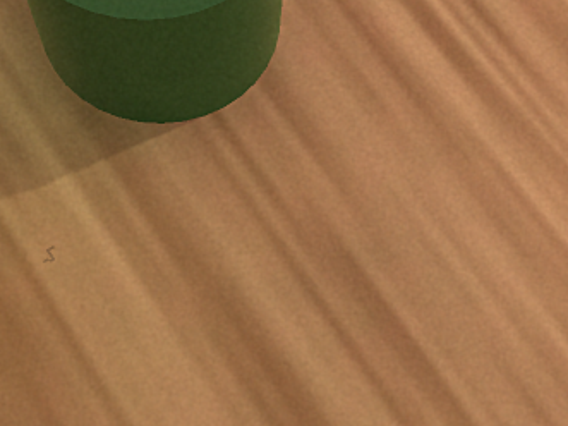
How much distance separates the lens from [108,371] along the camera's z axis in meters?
0.129

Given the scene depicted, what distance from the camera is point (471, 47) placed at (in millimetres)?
148

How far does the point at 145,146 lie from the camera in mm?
140

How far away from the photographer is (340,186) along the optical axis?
0.139m

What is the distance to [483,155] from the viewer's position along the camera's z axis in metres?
0.142

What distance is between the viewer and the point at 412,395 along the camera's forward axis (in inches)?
5.11

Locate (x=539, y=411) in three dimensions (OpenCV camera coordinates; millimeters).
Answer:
(34, 27, 130)

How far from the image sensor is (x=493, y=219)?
13.9 cm

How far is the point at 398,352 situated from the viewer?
0.132m

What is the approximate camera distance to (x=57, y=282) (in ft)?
0.435
